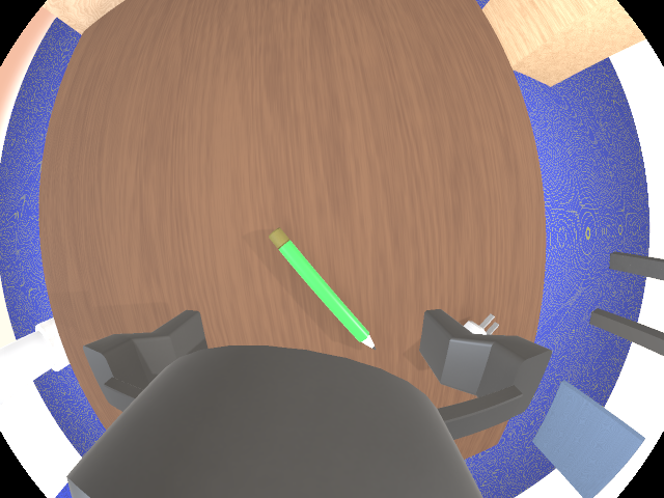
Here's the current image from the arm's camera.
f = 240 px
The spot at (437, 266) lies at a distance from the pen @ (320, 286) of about 3.8 inches.
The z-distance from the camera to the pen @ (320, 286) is 6.5 inches.
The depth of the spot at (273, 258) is 6.8 inches.
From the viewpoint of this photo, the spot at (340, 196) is 6.7 inches away.
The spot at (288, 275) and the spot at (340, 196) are 2.8 inches apart.
